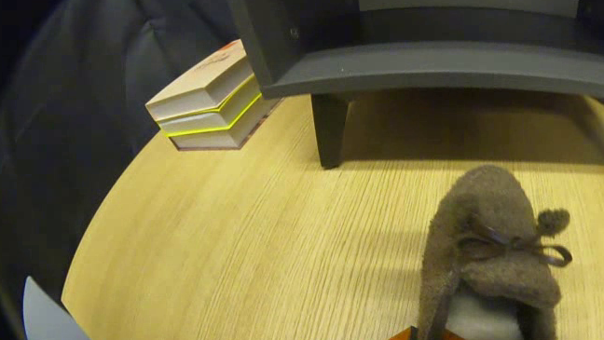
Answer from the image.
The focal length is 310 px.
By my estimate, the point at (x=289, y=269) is 236 mm from the camera.
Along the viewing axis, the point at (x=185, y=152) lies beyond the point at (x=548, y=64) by 321 mm.
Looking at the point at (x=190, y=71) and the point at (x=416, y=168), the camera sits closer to the point at (x=416, y=168).
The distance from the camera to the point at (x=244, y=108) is 401 mm.
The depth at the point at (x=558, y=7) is 266 mm.
